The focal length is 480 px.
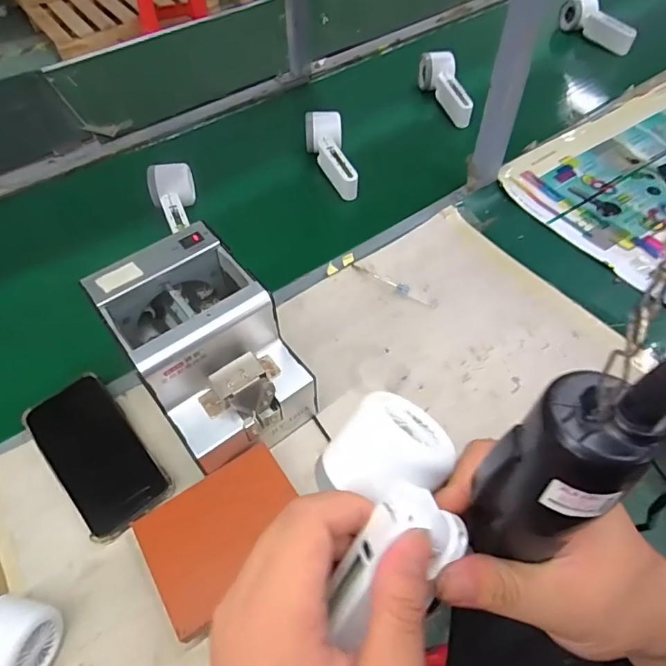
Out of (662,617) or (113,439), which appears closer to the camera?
(662,617)

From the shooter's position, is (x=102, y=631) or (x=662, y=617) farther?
(x=102, y=631)

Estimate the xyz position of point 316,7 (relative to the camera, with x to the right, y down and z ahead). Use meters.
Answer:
(-0.052, -1.048, 1.552)

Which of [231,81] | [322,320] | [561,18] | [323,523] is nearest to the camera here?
[323,523]

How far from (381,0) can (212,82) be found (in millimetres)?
660

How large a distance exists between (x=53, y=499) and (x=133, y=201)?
0.529 meters

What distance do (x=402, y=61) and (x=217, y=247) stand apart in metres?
0.743

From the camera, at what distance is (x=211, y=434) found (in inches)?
16.21

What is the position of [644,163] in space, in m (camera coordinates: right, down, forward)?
(0.493, -0.268, 0.764)

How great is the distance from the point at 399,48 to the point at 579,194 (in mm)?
531

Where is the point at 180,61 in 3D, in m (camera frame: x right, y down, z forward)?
(-0.375, -0.666, 1.185)

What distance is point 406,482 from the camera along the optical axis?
223 millimetres

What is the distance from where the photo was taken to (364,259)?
2.061 ft

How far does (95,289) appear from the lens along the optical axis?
417 mm

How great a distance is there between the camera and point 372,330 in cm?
57.1

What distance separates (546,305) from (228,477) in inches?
16.63

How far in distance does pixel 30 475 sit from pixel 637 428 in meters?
0.506

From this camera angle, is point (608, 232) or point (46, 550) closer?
point (46, 550)

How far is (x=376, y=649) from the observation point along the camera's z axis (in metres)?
0.178

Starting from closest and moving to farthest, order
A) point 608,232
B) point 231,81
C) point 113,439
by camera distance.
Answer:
1. point 113,439
2. point 608,232
3. point 231,81

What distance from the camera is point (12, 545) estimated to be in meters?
0.432

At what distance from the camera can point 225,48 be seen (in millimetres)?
1215

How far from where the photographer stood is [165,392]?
1.389ft
